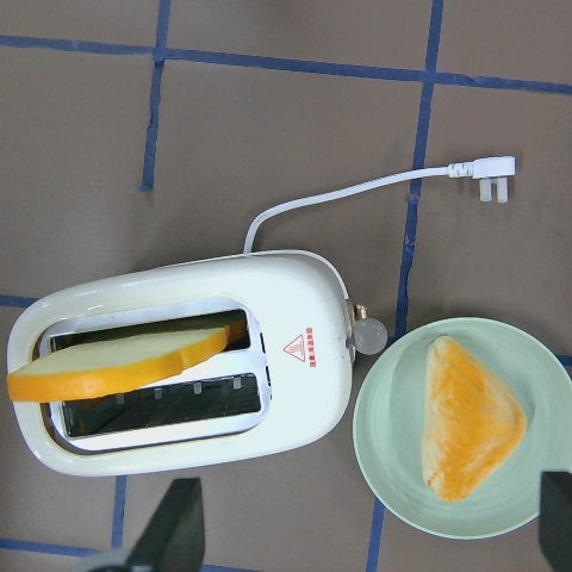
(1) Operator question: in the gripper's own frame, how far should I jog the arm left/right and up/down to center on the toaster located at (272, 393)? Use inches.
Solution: left by 1.8 and down by 1.2
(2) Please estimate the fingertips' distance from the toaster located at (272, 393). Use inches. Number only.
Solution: 7.7
